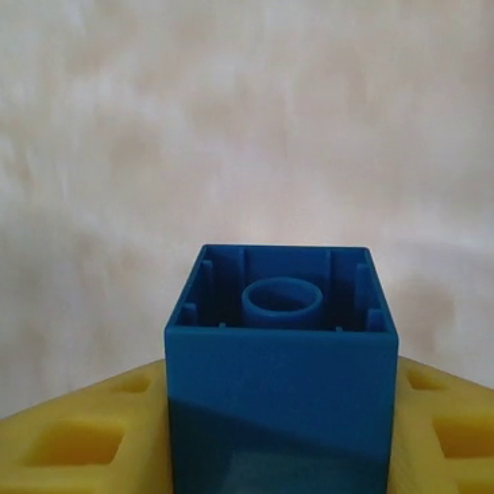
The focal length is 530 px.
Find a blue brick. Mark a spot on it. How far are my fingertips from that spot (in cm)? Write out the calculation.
Where the fingertips would meet: pixel (271, 387), depth: about 9.3 cm
Blue brick: pixel (284, 342), depth: about 7.0 cm
Ahead = object depth - fingertip depth = 7.0 - 9.3 = -2.3 cm
Right of the fingertips: about 0.2 cm
Down from the fingertips: about -1.5 cm
Total distance = sqrt(ahead^2 + right^2 + down^2) = sqrt((-2.3)^2 + 0.2^2 + (-1.5)^2) = 2.8 cm
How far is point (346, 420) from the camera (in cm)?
7.1
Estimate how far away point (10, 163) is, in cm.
28.2
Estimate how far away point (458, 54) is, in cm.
19.2
